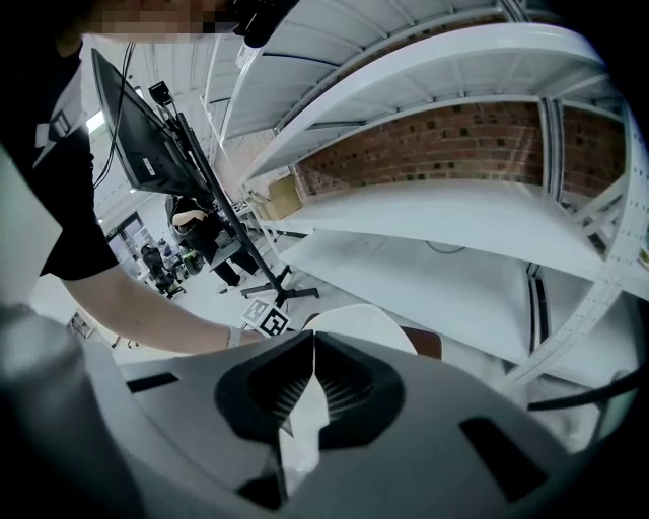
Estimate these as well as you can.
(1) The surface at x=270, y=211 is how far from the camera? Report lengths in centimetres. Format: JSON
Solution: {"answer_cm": 106.5}
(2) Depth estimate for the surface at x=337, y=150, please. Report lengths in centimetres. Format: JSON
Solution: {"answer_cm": 108.3}
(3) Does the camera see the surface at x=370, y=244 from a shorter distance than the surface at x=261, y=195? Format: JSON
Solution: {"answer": false}
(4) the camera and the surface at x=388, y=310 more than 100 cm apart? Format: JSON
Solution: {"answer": false}
